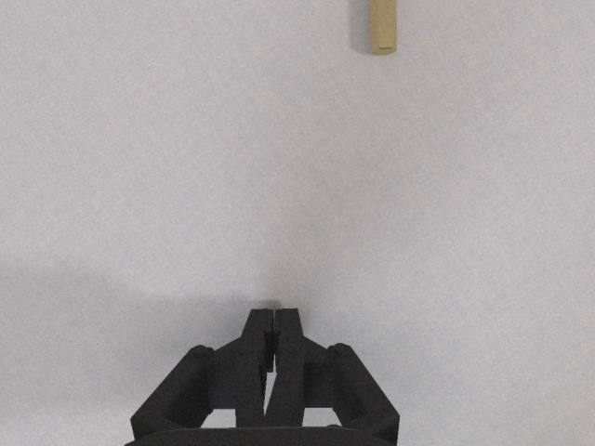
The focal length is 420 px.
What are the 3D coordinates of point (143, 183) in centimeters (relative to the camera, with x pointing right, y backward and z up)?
(-5.9, -16.3, 1.5)

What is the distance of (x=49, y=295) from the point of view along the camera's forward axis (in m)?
0.168

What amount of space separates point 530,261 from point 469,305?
0.094 ft

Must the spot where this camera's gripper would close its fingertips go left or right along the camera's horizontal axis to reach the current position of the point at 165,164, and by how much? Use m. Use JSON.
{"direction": "left", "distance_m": 0.042}

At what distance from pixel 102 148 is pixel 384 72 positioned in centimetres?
11.1

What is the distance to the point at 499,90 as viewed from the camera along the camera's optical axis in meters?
0.157

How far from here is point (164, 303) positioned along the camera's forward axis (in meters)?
0.168

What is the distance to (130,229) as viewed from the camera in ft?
0.540

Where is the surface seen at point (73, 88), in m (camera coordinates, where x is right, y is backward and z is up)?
(-0.085, -0.159, 0.051)

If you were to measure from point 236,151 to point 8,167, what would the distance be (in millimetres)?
89

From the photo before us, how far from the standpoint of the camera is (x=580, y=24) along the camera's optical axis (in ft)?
0.506

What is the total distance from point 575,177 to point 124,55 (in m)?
0.177

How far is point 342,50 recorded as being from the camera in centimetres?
15.7

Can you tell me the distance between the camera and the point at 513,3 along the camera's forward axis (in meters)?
0.154

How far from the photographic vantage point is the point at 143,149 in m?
0.161

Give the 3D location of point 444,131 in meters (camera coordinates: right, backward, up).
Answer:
(0.056, -0.159, 0.035)

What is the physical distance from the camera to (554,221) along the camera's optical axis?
0.162 m

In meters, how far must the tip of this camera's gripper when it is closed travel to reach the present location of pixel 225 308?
0.021

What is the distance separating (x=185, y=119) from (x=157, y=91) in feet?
0.048

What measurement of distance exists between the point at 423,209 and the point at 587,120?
69 mm

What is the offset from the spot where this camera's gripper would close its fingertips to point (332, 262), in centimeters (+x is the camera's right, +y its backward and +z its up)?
(2.2, -0.1, 2.6)
